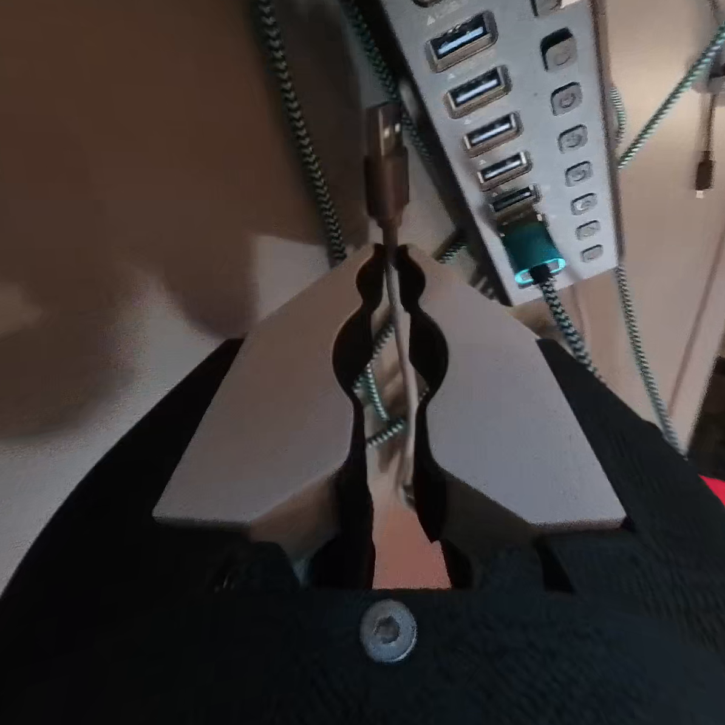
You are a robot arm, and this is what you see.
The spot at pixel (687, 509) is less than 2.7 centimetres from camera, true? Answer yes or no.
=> no
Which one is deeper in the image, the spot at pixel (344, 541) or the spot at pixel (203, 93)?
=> the spot at pixel (344, 541)
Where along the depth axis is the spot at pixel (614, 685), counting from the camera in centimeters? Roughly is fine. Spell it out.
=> five centimetres
